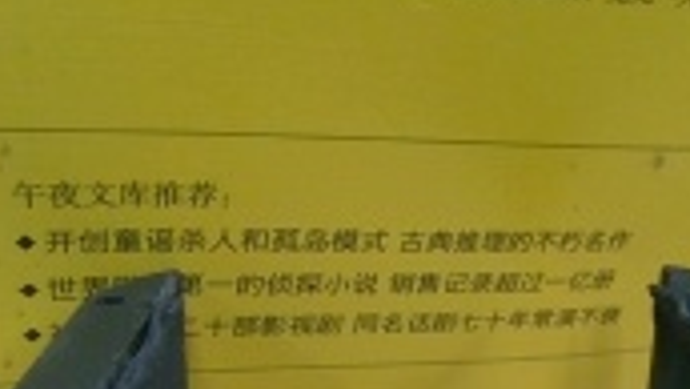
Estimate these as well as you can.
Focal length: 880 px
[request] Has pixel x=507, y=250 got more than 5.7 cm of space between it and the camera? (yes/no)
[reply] yes
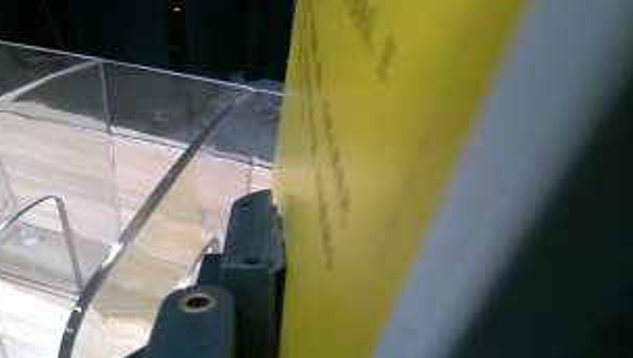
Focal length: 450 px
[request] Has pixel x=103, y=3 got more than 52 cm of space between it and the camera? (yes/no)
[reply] yes
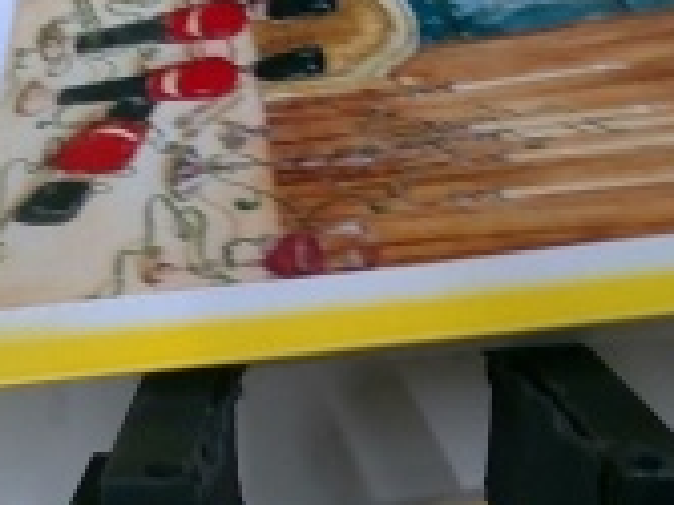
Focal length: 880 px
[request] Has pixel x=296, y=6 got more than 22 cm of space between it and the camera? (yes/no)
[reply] no
